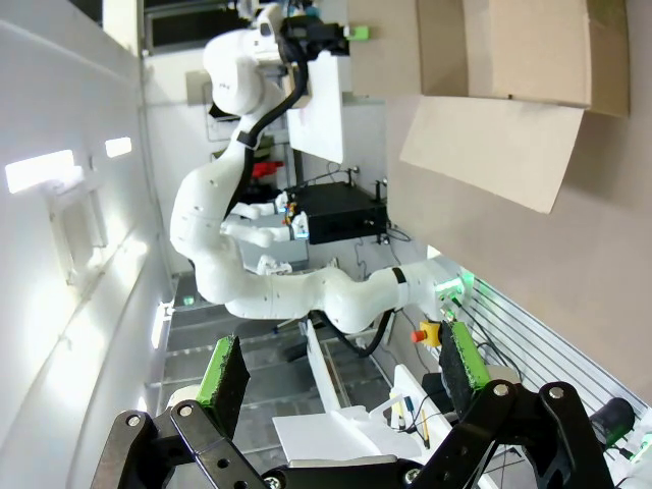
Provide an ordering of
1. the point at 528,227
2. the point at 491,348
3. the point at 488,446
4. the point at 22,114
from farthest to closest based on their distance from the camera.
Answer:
the point at 22,114 > the point at 491,348 > the point at 528,227 > the point at 488,446

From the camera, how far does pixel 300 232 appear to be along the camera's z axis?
9.158ft

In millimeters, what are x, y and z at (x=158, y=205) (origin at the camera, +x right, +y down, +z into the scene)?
(-2924, -819, 5999)

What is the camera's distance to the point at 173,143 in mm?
5843

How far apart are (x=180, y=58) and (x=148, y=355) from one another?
4877 millimetres

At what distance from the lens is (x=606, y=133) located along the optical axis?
0.361m

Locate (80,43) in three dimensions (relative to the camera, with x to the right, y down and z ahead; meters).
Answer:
(-2.525, -2.151, 2.790)

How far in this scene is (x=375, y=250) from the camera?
11.242 ft

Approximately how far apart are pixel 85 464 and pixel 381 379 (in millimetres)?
2867

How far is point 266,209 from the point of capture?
3365 millimetres

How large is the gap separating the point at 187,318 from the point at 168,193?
2.233 meters

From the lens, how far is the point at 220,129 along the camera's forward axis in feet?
19.637

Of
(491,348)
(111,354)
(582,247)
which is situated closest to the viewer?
(582,247)

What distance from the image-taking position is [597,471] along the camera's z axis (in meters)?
0.062

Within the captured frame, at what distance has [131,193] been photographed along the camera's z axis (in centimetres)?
467.3

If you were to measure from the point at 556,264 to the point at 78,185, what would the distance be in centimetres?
363.8

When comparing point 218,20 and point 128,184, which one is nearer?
point 128,184

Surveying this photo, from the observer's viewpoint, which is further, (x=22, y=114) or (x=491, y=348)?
(x=22, y=114)

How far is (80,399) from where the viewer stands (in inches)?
89.63

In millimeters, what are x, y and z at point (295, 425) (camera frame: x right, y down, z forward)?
(-105, 599, 1191)

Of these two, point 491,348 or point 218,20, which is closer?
point 491,348

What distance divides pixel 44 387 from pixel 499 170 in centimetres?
267.5

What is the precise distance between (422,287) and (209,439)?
3.021ft
